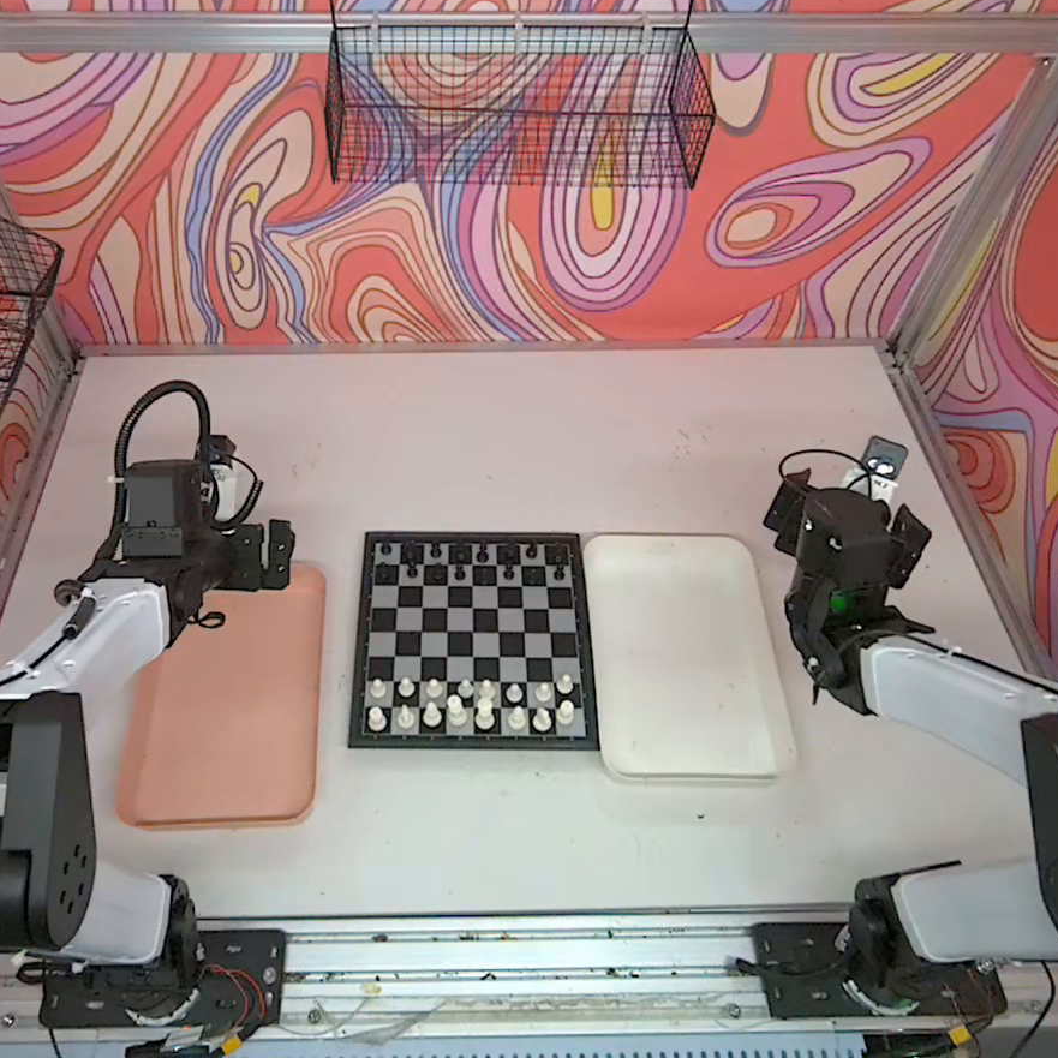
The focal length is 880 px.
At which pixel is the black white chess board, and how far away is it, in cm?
(466, 639), 93.8 cm
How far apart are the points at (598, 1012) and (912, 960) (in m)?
0.26
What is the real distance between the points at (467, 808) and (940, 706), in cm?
44.6
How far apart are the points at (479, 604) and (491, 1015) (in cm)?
37.8
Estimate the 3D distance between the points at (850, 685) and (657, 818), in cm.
26.2
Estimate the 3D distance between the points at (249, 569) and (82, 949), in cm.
35.5
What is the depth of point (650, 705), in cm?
91.2
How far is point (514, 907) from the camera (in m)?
0.80
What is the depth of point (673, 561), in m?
1.01
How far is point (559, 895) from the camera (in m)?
0.79
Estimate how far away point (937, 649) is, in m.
0.61
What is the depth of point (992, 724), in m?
0.54
